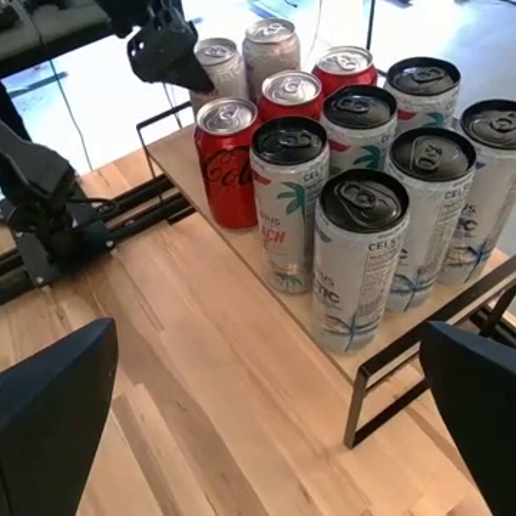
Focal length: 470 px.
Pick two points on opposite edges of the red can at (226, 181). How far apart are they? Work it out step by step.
True span ≈ 12.7 cm
Edges: (226, 98), (226, 227)
Apparent span = 227 − 98 = 129 px
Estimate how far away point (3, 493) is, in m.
0.061
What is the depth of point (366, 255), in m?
0.284
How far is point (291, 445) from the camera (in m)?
0.489
